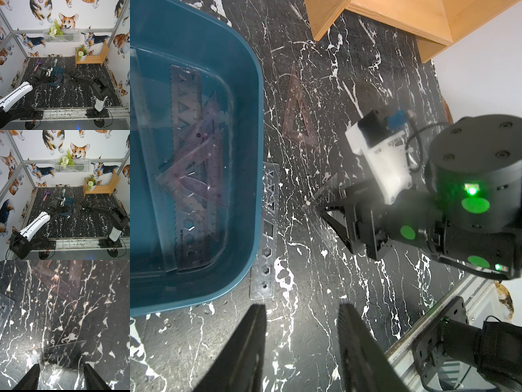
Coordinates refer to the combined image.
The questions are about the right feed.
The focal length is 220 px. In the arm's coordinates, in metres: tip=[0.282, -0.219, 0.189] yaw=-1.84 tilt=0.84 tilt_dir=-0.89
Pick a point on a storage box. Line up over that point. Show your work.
Storage box: at (215, 286)
Spot straight below the gripper: (228, 274)
Gap right in the picture: about -0.010 m
Gap up in the picture: about -0.008 m
Picture right, in the arm's axes = (cos(yaw), sin(yaw)) = (cos(-1.84), sin(-1.84)) = (-0.266, -0.964)
Picture up, in the arm's axes = (-sin(yaw), cos(yaw)) = (0.964, -0.266)
Move = gap right * picture right + gap up * picture up = -0.010 * (-0.266, -0.964) + (-0.008) * (0.964, -0.266) = (-0.005, 0.012) m
Goal = tip + move = (0.282, -0.219) + (-0.005, 0.012) = (0.277, -0.207) m
Distance to move = sqrt((-0.005)^2 + 0.012^2) = 0.013 m
Lined up before the move (within 0.02 m)? 0.013 < 0.02, so yes
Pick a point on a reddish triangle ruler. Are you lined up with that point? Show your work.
Reddish triangle ruler: at (296, 112)
Spot straight below the gripper: (228, 274)
Gap right in the picture: about 0.102 m
Gap up in the picture: about 0.203 m
Picture right, in the arm's axes = (cos(yaw), sin(yaw)) = (cos(-1.84), sin(-1.84)) = (-0.266, -0.964)
Picture up, in the arm's axes = (-sin(yaw), cos(yaw)) = (0.964, -0.266)
Move = gap right * picture right + gap up * picture up = 0.102 * (-0.266, -0.964) + 0.203 * (0.964, -0.266) = (0.169, -0.152) m
Goal = tip + move = (0.282, -0.219) + (0.169, -0.152) = (0.451, -0.371) m
Distance to move = sqrt(0.169^2 + (-0.152)^2) = 0.227 m
Lined up (within 0.02 m)? 0.227 >= 0.02, so no
